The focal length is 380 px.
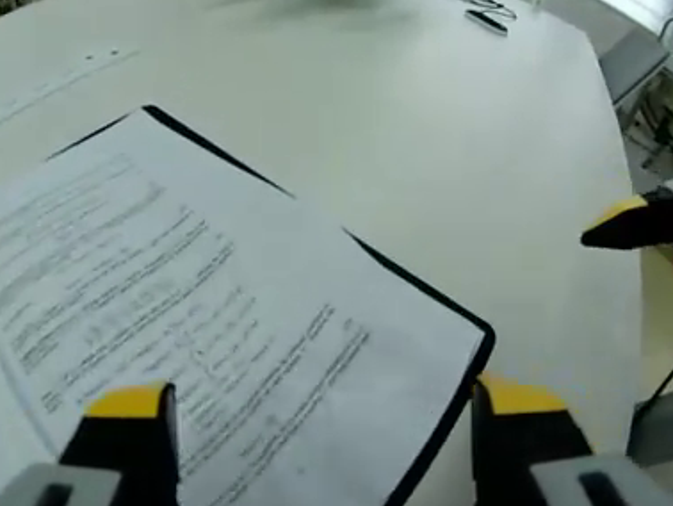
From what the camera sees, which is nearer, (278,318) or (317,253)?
(278,318)

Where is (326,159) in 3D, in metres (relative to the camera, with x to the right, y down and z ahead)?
(-0.007, -0.069, 0.272)

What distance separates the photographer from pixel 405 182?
0.882 ft

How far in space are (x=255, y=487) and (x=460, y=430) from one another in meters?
0.098

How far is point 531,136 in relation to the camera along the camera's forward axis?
35.8 centimetres

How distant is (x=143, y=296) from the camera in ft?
0.555

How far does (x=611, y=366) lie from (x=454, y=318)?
0.422ft

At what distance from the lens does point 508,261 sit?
0.237 m

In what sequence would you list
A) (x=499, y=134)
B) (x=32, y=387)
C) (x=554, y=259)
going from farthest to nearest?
(x=499, y=134), (x=554, y=259), (x=32, y=387)

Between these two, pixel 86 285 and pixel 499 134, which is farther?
pixel 499 134

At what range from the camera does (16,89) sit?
0.922ft

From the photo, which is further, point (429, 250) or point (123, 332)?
point (429, 250)

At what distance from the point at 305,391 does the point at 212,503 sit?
0.211ft

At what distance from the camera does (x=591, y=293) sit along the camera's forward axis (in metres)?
0.230

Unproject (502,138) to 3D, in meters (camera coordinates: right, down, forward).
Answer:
(0.170, -0.113, 0.342)

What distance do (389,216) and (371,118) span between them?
121 millimetres

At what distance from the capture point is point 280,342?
0.168m

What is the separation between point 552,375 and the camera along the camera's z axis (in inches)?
7.34

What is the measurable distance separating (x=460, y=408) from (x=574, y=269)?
0.495 ft

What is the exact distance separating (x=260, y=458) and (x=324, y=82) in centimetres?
33.5

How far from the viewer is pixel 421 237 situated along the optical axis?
0.237 m

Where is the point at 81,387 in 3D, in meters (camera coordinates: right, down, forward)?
(-0.114, 0.065, 0.134)

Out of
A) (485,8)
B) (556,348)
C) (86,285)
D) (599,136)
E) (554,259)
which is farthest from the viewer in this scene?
(485,8)
